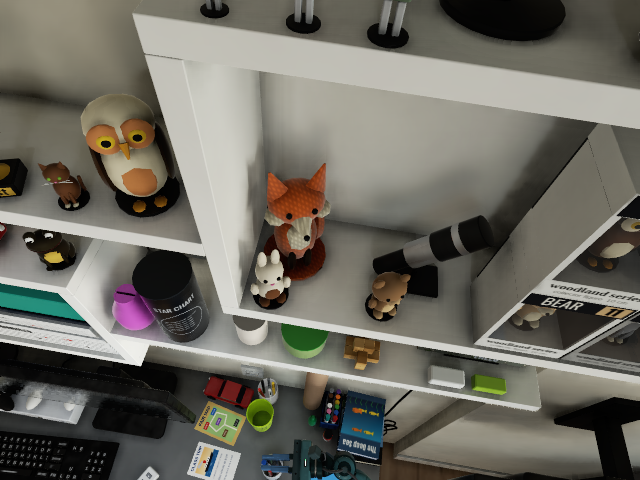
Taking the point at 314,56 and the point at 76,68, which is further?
the point at 76,68

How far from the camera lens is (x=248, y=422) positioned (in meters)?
1.446

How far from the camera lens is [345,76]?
0.809 feet

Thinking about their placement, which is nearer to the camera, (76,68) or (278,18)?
(278,18)

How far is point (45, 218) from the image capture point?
43.8 centimetres

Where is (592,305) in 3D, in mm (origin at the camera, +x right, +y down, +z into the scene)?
(282, 68, 426)

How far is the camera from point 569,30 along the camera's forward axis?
0.257 metres

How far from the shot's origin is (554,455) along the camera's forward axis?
5.077ft

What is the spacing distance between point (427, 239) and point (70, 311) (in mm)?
604

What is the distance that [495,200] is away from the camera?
0.561 m

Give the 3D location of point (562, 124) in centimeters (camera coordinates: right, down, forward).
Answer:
(26.5, -12.6, 44.9)

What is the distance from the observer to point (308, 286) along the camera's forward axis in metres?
0.583

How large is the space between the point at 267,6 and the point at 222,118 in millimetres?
121

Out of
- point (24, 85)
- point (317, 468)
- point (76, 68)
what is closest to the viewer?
point (76, 68)

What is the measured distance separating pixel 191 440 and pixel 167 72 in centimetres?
142.8

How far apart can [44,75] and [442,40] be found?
499mm

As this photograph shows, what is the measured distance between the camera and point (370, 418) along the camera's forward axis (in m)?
1.401

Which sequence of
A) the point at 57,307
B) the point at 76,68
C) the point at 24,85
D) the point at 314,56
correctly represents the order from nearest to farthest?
1. the point at 314,56
2. the point at 76,68
3. the point at 24,85
4. the point at 57,307

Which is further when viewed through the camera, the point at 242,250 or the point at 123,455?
the point at 123,455

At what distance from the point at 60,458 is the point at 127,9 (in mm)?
1451

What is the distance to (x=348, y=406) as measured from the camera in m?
1.418

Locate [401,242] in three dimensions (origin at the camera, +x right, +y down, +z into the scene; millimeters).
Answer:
(126, 4, 636)

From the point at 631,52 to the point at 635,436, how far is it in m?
1.366
